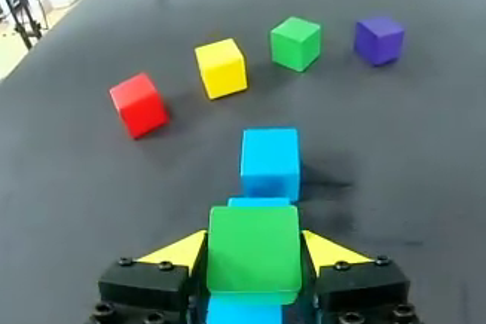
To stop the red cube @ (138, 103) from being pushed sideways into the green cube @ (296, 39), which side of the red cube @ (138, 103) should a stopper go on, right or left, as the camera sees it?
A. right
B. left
A.
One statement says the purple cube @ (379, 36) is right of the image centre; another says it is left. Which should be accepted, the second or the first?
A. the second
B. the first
B.
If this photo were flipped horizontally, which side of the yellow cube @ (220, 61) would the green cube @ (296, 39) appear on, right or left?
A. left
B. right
A.
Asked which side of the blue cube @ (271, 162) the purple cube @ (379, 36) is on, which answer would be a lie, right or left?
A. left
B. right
A.
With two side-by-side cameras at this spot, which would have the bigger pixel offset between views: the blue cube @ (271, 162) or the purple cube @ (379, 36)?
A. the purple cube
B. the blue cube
B.
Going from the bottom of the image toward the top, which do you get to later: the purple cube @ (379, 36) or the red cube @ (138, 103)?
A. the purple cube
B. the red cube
A.
